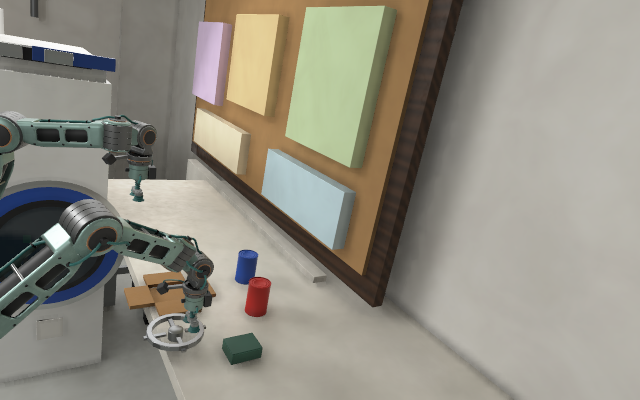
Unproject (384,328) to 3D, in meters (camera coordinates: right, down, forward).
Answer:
(0.247, 0.492, 1.584)

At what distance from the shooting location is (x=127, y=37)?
417.8cm

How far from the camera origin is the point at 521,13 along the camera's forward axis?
130.2 centimetres

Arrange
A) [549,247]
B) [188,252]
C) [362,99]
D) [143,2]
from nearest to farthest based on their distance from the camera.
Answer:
[188,252] < [549,247] < [362,99] < [143,2]

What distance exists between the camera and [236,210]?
2480 mm

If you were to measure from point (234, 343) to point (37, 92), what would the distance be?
1.330 meters

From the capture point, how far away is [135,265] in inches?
65.97

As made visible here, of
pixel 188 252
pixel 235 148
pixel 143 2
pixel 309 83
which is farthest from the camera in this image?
pixel 143 2

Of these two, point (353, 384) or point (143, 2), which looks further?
point (143, 2)

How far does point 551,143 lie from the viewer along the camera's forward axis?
1232mm

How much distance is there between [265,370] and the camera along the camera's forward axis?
1249mm

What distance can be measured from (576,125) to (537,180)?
18.8cm

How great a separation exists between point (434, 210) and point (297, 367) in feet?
2.514

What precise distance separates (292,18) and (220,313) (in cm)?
143.4

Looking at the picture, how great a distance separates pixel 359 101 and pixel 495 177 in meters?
0.549

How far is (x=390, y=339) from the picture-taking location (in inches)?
59.96

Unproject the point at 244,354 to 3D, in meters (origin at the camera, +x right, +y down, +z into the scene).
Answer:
(-0.229, 0.469, 1.256)

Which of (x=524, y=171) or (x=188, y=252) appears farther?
(x=524, y=171)

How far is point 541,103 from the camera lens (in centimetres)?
125.4

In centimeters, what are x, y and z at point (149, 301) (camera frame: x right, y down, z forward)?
(-59.1, 35.2, 143.4)

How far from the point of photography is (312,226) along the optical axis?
5.939 feet

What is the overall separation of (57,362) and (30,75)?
1.438 metres

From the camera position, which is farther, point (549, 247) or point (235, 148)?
point (235, 148)
